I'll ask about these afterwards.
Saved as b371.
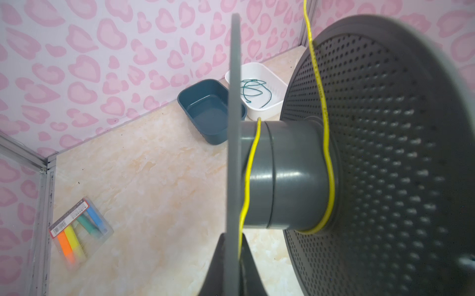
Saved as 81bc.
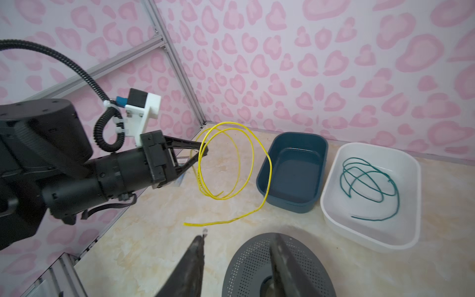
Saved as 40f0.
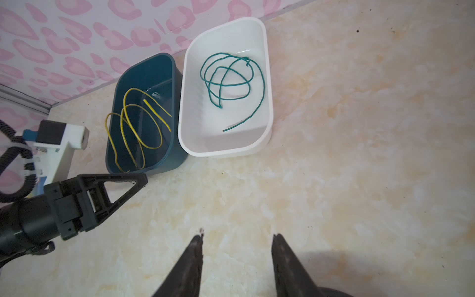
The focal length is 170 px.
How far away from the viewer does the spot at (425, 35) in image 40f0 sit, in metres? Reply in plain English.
It's about 0.261 m away.
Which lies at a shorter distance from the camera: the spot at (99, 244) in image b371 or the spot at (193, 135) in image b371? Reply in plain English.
It looks like the spot at (99, 244) in image b371 is nearer.
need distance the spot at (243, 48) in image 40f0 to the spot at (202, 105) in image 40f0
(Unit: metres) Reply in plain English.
The distance is about 0.141 m.
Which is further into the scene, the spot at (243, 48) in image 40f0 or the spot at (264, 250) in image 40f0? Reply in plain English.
The spot at (243, 48) in image 40f0 sits farther back.
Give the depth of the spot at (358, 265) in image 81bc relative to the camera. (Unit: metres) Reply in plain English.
Roughly 0.339 m.
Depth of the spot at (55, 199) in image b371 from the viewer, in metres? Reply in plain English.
0.470 m or so.
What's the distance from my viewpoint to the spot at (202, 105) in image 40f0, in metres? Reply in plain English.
About 0.357 m from the camera.
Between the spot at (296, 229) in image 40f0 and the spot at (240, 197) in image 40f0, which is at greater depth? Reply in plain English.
The spot at (240, 197) in image 40f0 is the more distant one.
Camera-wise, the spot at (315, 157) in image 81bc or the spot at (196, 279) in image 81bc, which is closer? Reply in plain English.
The spot at (196, 279) in image 81bc, I think.
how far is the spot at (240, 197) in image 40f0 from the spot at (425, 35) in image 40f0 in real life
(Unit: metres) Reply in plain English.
Somewhere around 0.382 m.
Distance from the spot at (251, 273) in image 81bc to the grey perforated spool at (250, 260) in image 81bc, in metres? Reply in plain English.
Around 0.020 m.
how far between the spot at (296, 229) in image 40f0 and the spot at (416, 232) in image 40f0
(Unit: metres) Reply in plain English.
Best guess: 0.142 m.
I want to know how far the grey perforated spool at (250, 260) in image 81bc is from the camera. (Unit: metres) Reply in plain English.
It's roughly 0.338 m from the lens.
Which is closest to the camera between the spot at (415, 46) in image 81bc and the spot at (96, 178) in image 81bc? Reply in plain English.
The spot at (96, 178) in image 81bc is in front.
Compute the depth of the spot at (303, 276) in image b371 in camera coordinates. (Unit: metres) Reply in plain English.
The spot at (303, 276) in image b371 sits about 0.127 m away.
